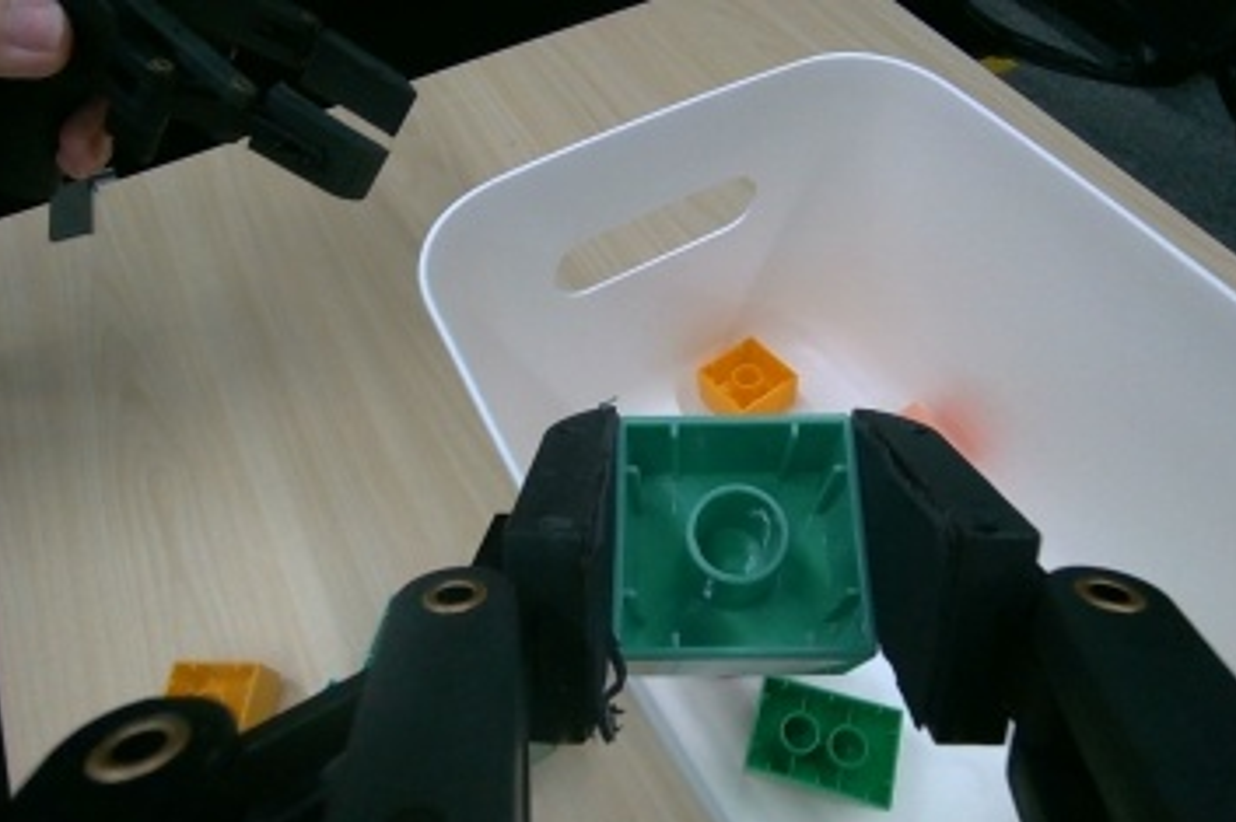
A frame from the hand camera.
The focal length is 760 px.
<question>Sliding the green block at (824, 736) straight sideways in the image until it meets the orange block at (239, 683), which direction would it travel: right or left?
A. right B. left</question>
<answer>B</answer>
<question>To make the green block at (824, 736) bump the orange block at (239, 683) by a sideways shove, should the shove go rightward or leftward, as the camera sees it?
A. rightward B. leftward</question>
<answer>B</answer>
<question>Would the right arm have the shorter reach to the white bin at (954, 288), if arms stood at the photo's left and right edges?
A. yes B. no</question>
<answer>A</answer>
